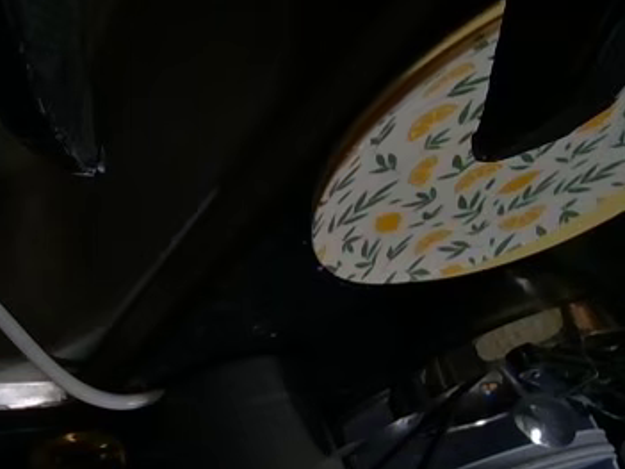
Roughly how far is pixel <378, 200> from pixel <522, 452> in the actual scene? Answer: ~14.6 in.
Please report the distance between the lens and pixel <75, 357>. Answer: ~17.7 in.
Pixel <378, 200> or pixel <522, 452>, which one's closer? Answer: Pixel <378, 200>.
For this image, determine the depth of pixel <186, 457>. Answer: ~17.5 in.
Pixel <29, 409> further away than pixel <396, 222>? Return a boolean. Answer: True
